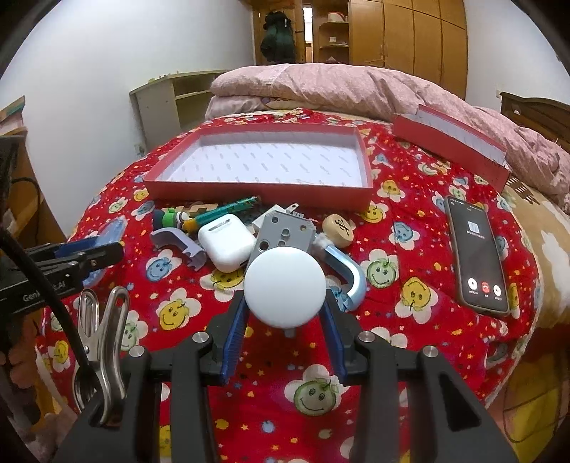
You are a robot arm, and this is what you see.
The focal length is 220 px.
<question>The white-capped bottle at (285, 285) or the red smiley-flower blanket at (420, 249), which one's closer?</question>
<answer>The white-capped bottle</answer>
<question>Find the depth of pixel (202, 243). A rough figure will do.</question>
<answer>18 cm</answer>
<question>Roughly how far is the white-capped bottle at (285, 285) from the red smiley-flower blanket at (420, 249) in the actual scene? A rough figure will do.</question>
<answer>15 cm</answer>
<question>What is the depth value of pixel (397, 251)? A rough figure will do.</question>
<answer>18 cm</answer>
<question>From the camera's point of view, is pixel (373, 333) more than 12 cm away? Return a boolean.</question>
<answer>False</answer>
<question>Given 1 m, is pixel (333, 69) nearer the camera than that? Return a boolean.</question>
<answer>True</answer>
